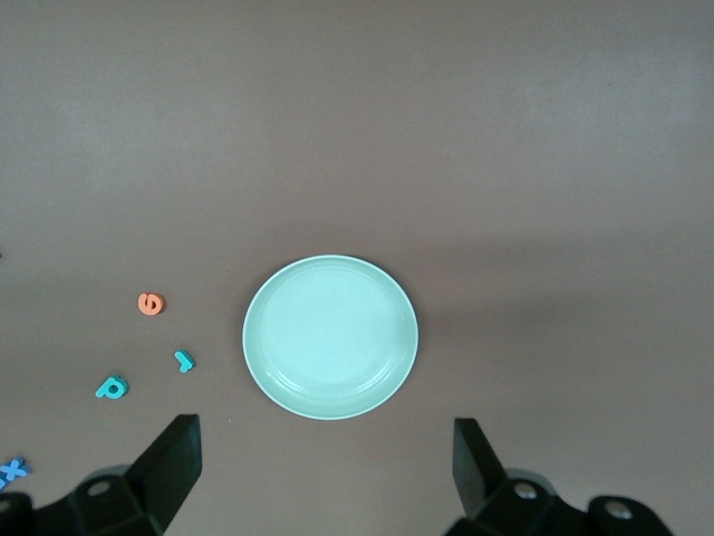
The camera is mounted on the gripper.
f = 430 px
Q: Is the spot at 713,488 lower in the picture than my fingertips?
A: Yes
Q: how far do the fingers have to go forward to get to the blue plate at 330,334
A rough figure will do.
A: About 34 centimetres
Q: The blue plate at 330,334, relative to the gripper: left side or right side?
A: Left
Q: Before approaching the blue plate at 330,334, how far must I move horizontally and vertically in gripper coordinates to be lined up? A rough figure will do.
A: Left: 2 centimetres; down: 6 centimetres
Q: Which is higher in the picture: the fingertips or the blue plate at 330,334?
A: The blue plate at 330,334
